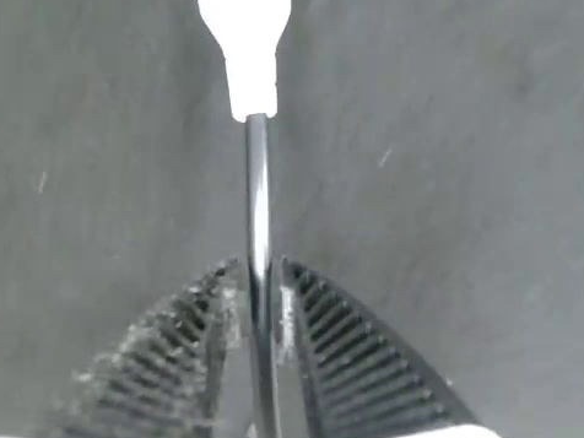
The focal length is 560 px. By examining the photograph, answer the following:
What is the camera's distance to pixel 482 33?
0.569ft

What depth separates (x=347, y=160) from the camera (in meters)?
0.181

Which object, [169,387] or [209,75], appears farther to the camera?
[209,75]

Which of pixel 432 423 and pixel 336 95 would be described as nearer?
pixel 432 423

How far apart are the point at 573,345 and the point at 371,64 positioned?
16.2 centimetres

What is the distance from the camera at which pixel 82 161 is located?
15.9 cm

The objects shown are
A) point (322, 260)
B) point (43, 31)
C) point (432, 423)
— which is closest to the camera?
point (432, 423)

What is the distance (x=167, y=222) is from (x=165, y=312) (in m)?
0.070

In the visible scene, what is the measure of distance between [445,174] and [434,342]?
76mm

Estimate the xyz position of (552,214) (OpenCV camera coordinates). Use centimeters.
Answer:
(10.0, -0.2, 21.5)

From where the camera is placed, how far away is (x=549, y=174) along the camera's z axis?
0.205 m

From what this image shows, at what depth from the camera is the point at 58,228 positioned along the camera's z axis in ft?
0.544

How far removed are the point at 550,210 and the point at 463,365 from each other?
7.5cm

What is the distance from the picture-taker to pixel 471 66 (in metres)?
0.178

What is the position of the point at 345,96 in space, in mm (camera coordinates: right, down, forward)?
(16, -38, 171)

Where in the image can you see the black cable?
(258, 179)

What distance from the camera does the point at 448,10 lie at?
0.167m

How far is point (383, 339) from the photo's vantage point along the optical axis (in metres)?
0.101
